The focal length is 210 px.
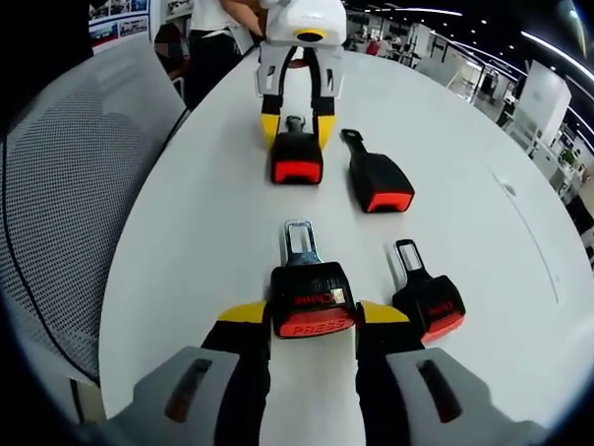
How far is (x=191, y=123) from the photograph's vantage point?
0.980 ft

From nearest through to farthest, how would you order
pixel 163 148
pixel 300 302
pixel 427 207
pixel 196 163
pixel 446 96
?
pixel 300 302, pixel 427 207, pixel 196 163, pixel 163 148, pixel 446 96

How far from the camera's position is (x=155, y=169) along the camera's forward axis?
22.3 centimetres

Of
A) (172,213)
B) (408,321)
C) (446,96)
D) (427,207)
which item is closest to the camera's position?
(408,321)

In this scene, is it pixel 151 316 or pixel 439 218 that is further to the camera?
pixel 439 218

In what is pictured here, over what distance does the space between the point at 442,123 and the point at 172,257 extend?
576 millimetres

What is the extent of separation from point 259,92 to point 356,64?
33.21 inches

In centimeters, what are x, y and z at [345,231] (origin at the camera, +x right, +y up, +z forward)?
(4.3, -0.8, 18.0)

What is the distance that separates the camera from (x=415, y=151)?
27.8 centimetres

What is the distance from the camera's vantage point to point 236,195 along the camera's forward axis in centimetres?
20.0

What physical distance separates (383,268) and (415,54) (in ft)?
17.54

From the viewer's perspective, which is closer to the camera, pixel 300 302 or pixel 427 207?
pixel 300 302

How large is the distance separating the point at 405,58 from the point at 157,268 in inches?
209.27

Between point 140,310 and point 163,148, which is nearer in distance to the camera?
point 140,310

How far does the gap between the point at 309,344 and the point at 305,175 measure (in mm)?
149

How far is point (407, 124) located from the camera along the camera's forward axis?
1.104 ft

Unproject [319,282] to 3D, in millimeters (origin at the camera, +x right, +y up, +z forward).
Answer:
(14, -37, 128)

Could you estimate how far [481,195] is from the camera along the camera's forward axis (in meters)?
0.23

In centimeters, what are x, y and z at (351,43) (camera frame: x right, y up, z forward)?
(129.9, 440.3, 359.6)

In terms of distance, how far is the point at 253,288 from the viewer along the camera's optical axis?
0.477 feet

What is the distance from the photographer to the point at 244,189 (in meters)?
0.21

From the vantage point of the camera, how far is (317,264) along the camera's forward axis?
0.14 meters

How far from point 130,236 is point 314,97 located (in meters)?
0.25
